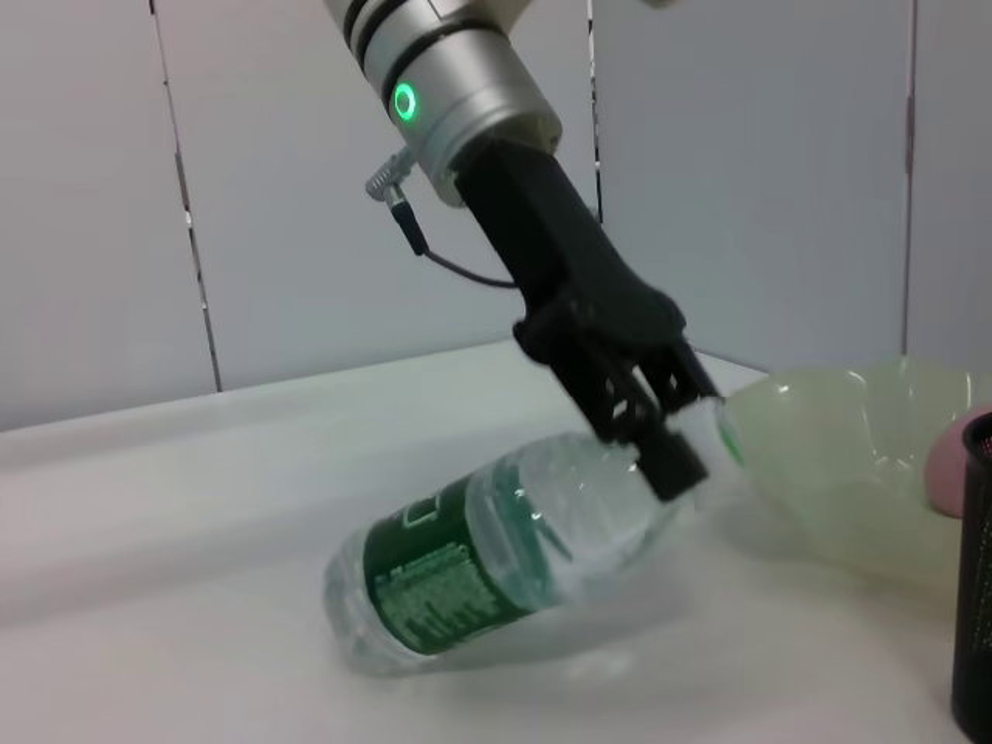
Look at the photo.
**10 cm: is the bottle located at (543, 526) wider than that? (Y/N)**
N

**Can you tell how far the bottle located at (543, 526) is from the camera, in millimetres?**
337 mm

